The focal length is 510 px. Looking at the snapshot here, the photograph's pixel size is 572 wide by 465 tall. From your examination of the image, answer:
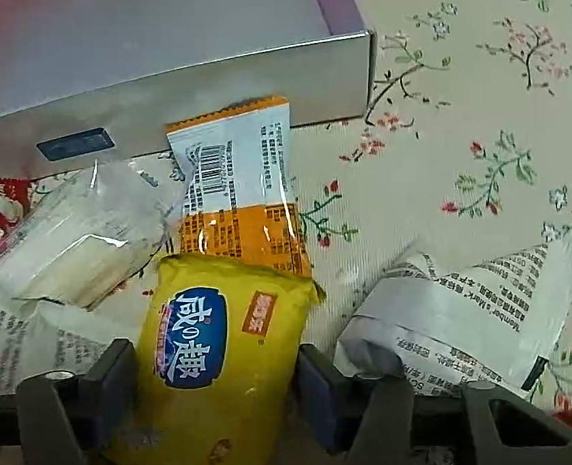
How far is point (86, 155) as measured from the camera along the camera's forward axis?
202mm

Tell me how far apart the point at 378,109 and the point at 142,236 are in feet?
0.380

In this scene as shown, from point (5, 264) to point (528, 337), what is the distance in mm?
178

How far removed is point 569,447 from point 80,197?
7.29 inches

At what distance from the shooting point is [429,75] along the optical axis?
22.7 centimetres

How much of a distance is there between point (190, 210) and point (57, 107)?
0.066 metres

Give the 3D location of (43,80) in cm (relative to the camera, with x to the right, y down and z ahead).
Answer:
(-13.1, -8.4, 24.6)

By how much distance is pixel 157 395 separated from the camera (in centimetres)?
12.8

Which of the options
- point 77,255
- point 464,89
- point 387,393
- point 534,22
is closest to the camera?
point 387,393

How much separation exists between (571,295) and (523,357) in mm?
25

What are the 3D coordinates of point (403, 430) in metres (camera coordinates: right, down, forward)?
(0.020, 0.032, 0.076)

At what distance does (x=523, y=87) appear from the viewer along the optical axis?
221mm

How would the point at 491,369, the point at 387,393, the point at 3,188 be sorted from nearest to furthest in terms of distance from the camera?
the point at 387,393, the point at 491,369, the point at 3,188

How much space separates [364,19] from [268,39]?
3.05 inches

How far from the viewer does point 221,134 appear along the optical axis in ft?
0.611

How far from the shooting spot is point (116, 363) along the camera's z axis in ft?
0.368

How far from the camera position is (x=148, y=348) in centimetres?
13.5

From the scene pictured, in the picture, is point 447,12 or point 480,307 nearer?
point 480,307

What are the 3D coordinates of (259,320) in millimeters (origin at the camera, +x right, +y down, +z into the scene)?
(-7, 24, 135)

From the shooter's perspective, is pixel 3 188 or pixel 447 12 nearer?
pixel 3 188

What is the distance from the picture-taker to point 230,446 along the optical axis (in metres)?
0.124

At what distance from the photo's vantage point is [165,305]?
14.0cm

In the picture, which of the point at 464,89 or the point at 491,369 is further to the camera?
the point at 464,89
